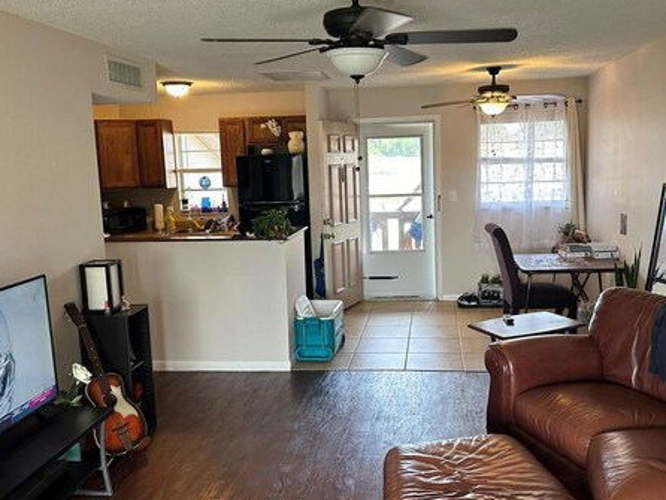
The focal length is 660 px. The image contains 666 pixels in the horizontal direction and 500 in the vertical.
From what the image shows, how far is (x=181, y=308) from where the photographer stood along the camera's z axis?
16.7ft

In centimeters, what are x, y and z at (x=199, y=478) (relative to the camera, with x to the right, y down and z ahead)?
(-68, 116, 341)

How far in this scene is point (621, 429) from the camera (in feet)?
9.03

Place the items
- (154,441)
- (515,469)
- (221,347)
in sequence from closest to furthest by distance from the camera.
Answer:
(515,469) → (154,441) → (221,347)

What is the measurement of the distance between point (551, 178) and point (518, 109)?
0.78m

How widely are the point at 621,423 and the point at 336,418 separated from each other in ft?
5.89

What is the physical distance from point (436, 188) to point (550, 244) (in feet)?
4.31

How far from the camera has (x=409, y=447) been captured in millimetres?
2744

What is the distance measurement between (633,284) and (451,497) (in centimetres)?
302

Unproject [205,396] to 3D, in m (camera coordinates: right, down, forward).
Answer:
(-0.88, 1.01, 4.60)

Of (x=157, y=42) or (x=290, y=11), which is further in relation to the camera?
(x=157, y=42)

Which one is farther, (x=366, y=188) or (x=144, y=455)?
(x=366, y=188)

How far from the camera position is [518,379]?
3270mm

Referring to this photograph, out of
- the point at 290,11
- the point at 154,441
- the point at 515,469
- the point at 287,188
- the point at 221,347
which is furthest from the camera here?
the point at 287,188

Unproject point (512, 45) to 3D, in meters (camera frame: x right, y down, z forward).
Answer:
(1.24, -1.41, 4.54)

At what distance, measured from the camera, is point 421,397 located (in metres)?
4.38

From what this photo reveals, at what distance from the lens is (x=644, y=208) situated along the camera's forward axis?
484cm

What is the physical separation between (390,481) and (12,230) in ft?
7.12

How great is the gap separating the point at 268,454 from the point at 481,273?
4092mm

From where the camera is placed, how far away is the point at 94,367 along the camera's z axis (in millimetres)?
3623

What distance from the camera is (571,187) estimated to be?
671 centimetres

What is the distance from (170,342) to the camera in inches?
203
